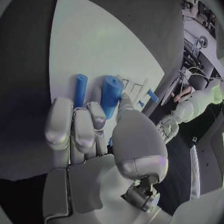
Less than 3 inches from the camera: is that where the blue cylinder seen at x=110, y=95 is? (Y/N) N
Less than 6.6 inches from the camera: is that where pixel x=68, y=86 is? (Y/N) Y
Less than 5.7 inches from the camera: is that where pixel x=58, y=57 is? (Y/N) Y
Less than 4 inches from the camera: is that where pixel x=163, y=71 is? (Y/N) N
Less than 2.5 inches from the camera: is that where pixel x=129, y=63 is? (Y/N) N
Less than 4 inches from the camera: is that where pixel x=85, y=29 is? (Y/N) Y
